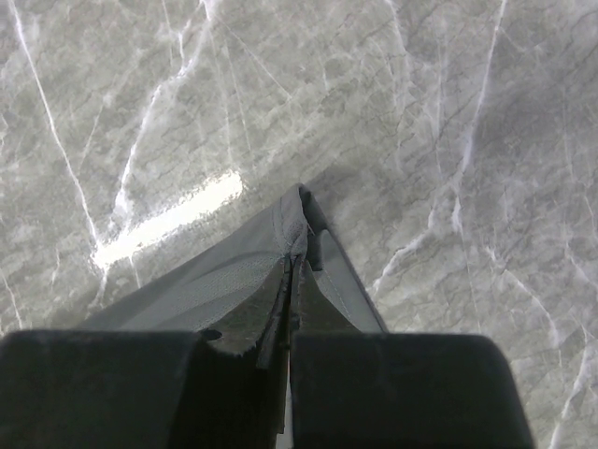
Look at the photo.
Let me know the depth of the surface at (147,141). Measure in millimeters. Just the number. 234
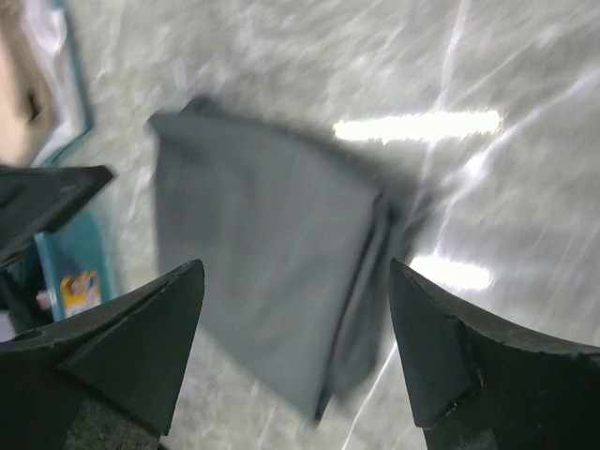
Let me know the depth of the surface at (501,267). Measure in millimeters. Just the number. 198
